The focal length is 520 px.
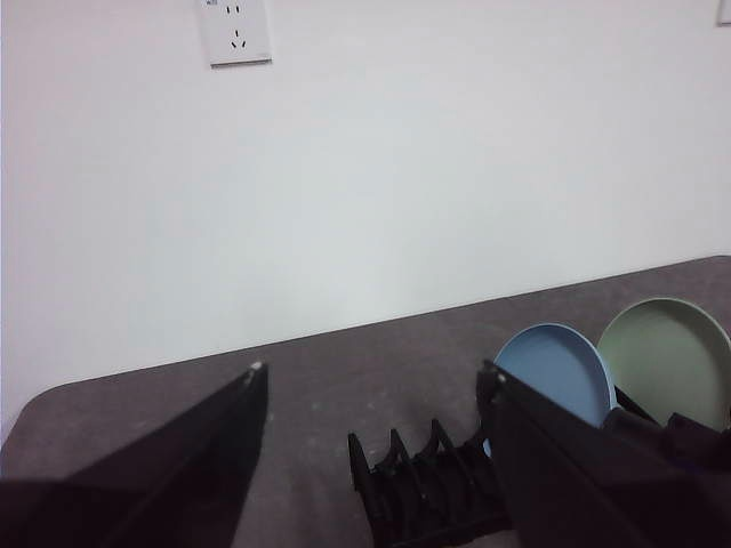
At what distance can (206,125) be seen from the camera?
763 mm

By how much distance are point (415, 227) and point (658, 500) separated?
859mm

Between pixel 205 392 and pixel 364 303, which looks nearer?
pixel 205 392

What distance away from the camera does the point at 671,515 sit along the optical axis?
0.061 metres

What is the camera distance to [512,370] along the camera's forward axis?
64.5 centimetres

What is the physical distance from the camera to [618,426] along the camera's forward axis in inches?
18.78

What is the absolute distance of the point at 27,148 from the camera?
2.366 ft

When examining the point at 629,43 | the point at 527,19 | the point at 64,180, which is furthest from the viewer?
the point at 629,43

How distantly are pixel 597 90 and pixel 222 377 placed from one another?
0.795 meters

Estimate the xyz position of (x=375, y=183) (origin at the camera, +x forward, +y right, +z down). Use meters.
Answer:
(0.862, 0.001, -0.153)

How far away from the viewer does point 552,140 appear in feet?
2.987

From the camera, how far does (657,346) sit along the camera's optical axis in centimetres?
64.0

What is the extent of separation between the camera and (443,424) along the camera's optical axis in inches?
28.07

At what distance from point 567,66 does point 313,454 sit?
2.383 feet

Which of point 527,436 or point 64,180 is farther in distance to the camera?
point 64,180

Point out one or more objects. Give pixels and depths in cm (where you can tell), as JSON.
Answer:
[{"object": "rack", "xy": [423, 485]}, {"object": "blue plate", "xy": [554, 365], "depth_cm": 60.5}, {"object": "green plate", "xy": [668, 360], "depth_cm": 62.6}]

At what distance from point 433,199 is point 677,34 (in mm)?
499

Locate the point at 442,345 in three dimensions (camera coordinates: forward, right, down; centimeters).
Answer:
(88.4, 11.6, 12.0)
